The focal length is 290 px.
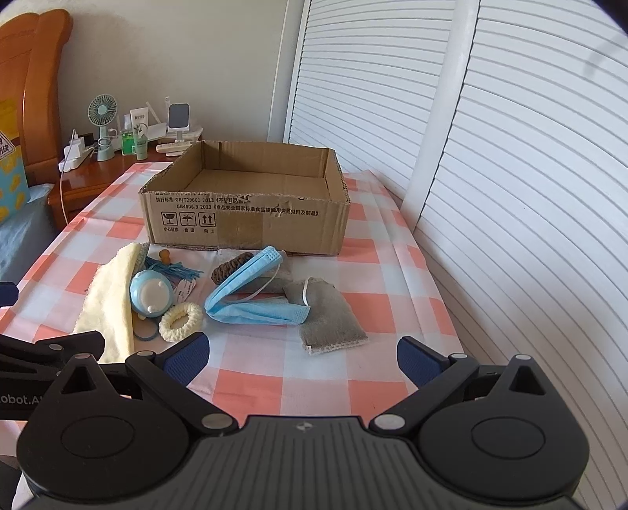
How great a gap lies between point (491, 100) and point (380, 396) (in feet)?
1.35

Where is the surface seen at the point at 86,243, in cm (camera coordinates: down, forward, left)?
(-3.7, 33.7, 31.5)

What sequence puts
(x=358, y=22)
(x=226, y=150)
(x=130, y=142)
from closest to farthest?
(x=226, y=150) < (x=358, y=22) < (x=130, y=142)

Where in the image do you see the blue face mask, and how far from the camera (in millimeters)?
[255, 310], 252 millimeters

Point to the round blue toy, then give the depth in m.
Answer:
(151, 294), 0.244 m

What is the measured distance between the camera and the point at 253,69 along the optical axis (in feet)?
2.97

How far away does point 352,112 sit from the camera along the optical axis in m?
0.68

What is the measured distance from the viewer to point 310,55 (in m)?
0.81

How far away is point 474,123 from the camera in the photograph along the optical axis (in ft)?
1.13

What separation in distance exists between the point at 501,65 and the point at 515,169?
157 mm

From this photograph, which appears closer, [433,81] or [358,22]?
[433,81]

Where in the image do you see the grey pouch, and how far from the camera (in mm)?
(330, 318), 275 mm

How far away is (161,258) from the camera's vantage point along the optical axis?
1.094 feet

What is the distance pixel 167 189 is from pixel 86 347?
0.32 meters

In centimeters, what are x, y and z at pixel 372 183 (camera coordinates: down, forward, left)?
(-18.3, 59.7, -14.6)

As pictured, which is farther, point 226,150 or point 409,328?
point 226,150

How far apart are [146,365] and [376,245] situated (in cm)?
37.1

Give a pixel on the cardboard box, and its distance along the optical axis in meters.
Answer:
(243, 220), 0.333 meters

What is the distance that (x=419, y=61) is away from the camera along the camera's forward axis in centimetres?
43.4

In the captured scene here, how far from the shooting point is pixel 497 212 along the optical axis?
34.6 cm

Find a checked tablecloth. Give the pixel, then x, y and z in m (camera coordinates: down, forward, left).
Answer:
[251, 365], at (0.084, 0.245, 0.046)

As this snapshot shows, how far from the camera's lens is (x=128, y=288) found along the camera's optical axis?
0.24 meters

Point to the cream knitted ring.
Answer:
[181, 323]
